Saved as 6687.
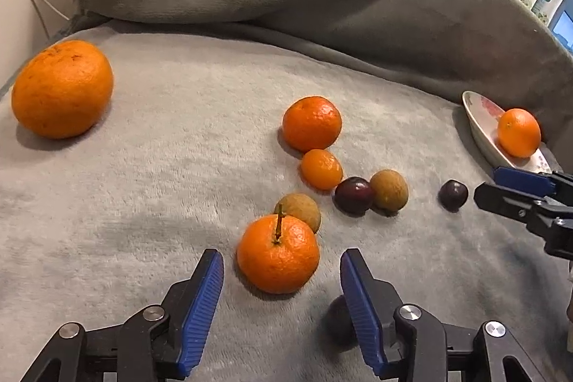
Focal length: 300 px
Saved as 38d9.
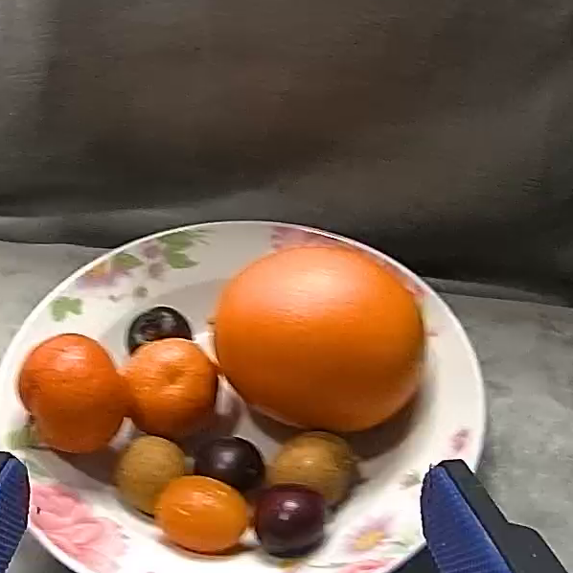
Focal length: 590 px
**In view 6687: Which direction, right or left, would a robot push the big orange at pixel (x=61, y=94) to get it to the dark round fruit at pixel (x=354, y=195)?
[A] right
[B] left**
A

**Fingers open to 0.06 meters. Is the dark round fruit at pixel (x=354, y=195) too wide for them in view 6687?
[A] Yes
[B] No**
B

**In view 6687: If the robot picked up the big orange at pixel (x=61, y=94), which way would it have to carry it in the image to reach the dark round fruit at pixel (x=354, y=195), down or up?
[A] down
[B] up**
A

